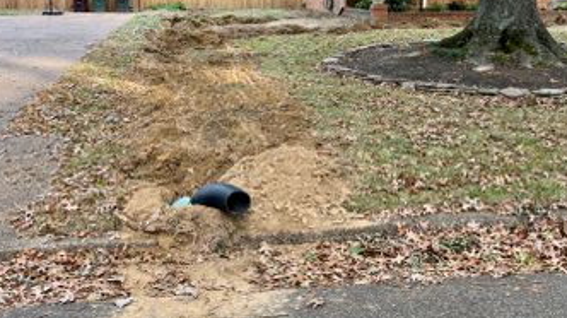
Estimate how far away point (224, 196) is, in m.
4.180
